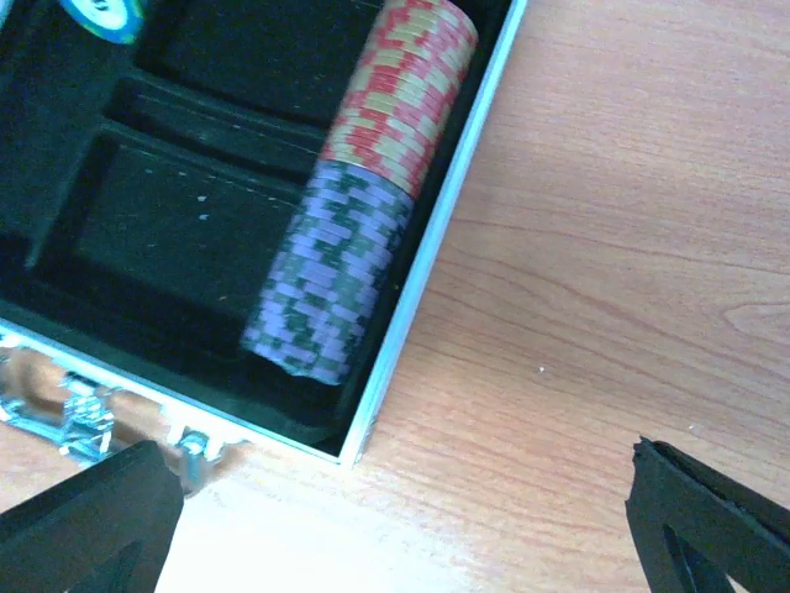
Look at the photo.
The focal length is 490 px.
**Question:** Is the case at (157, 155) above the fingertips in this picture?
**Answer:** Yes.

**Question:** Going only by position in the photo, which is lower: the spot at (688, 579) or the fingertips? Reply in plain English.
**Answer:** The spot at (688, 579) is lower in the photo.

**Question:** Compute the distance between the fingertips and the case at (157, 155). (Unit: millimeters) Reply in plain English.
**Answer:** The case at (157, 155) is 184 millimetres away.

